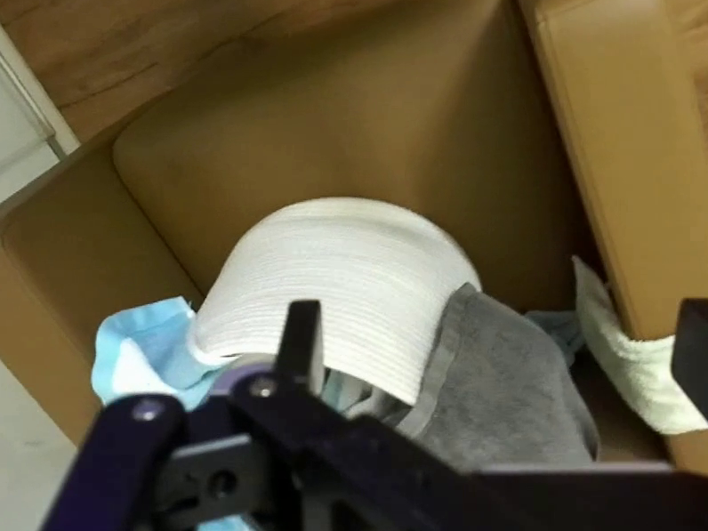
Q1. Would the spot at pixel 213,226 be farther from the viewpoint than the spot at pixel 582,420? Format: JSON
A1. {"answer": true}

Q2. Depth of the spot at pixel 535,212 from the viewer? (Unit: m) Format: JSON
A2. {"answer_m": 0.782}

Q3. Can you tell how much farther the camera is from the spot at pixel 317,150 than from the spot at pixel 617,119? (Unit: m) Format: JSON
A3. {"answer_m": 0.284}

Q4. does the spot at pixel 592,14 sit closer to the lens than the spot at pixel 208,519 does
Format: JSON
A4. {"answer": false}

Q5. how far is the spot at pixel 208,519 from the spot at pixel 592,14 in real life
(Unit: m) Format: JSON
A5. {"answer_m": 0.483}

Q6. Please compute the straight-line distance between the spot at pixel 582,420 and the spot at pixel 317,150. (Unit: m) Format: JSON
A6. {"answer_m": 0.433}

